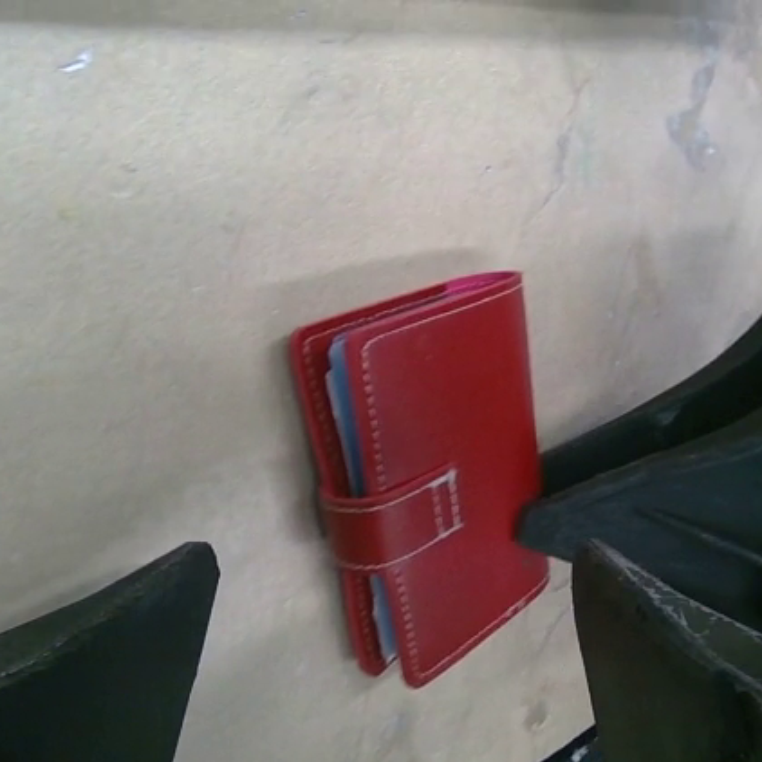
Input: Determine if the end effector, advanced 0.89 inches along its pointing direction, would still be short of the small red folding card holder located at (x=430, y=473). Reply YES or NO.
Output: YES
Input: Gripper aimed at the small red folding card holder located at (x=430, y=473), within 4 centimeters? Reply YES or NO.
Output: YES
